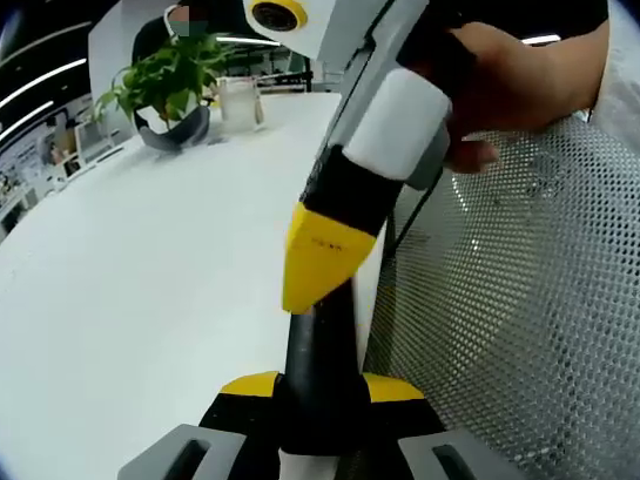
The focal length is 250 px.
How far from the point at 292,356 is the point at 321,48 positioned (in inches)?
5.93

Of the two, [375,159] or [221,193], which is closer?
[375,159]

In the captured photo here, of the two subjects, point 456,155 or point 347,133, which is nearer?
point 347,133

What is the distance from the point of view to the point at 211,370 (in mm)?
125

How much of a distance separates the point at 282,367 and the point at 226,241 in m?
0.136

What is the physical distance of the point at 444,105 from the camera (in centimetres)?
5.3

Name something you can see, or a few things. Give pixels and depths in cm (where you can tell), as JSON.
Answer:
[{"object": "remote control", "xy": [317, 377], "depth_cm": 10.1}, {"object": "potted plant", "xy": [170, 89], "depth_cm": 42.5}, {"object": "clear glass container", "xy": [240, 100]}, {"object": "white table", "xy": [134, 290], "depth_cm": 17.2}]

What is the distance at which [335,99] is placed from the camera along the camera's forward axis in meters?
0.917

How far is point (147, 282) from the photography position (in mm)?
180

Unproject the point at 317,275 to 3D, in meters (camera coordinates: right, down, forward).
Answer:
(-0.001, 0.012, 0.082)

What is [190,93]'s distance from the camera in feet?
1.521

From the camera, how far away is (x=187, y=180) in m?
0.340

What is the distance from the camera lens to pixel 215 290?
0.175 metres

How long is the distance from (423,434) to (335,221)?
0.073 meters

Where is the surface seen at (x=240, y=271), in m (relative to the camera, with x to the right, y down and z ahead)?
(-0.064, 0.025, 0.190)

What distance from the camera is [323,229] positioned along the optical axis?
0.073 meters

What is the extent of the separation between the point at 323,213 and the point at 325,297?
0.240 feet

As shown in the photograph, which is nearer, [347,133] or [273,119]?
[347,133]
